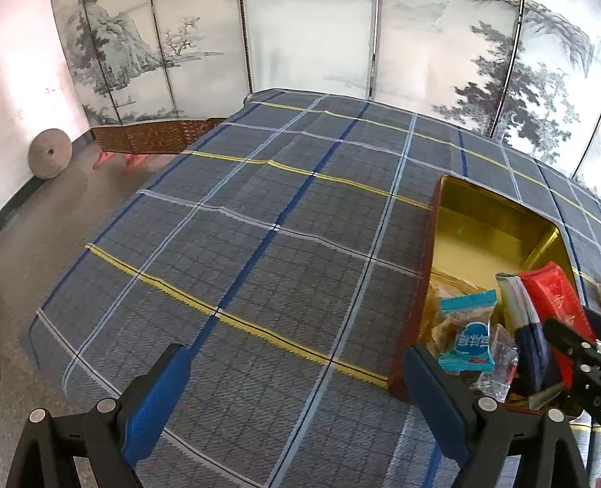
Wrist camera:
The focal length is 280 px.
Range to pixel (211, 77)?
Roughly 42.1 inches from the viewpoint.
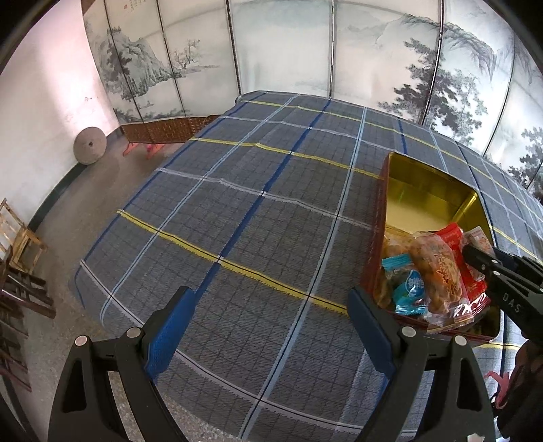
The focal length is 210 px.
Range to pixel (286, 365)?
Roughly 6.1 inches from the viewpoint.
